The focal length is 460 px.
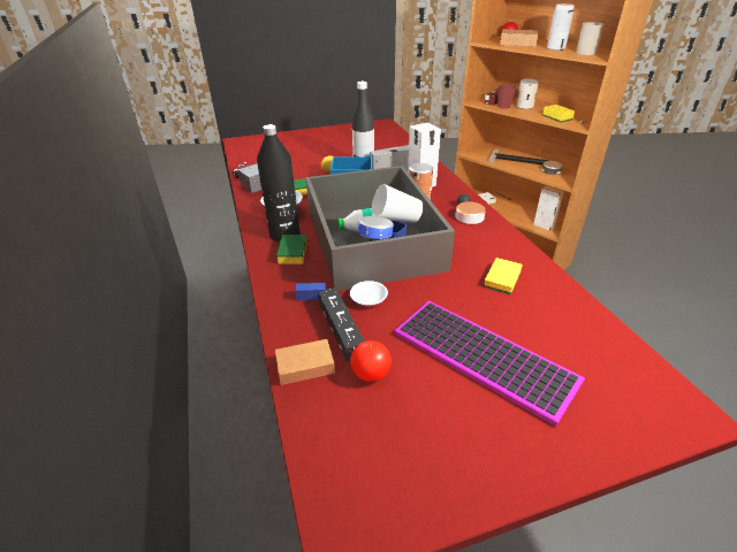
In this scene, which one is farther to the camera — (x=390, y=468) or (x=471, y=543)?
(x=390, y=468)

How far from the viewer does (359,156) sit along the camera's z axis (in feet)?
5.110

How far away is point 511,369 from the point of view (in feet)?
2.889

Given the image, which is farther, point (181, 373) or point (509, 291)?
point (181, 373)

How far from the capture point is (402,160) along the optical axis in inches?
63.00

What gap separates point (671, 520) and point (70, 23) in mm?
2170

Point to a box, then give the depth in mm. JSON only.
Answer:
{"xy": [424, 146], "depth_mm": 1444}

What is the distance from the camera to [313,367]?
34.45 inches

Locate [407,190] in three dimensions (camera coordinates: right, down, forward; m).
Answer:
(0.115, -0.256, 1.365)

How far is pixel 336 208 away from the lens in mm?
1419

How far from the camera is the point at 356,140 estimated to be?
158.3 cm

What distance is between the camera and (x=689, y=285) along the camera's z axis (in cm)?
219.9

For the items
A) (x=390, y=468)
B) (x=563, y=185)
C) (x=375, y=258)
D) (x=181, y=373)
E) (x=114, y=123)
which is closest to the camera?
(x=390, y=468)

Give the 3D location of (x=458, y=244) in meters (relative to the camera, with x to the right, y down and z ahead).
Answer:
(0.250, -0.088, 1.265)

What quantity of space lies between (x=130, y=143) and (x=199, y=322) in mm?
803

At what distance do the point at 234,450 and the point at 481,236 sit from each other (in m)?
1.065

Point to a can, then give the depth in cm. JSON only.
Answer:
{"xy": [470, 213], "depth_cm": 133.2}

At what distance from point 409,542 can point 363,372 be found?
289mm

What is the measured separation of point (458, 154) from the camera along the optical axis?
2227 millimetres

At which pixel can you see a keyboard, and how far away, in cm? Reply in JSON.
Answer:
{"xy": [493, 361], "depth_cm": 89.7}
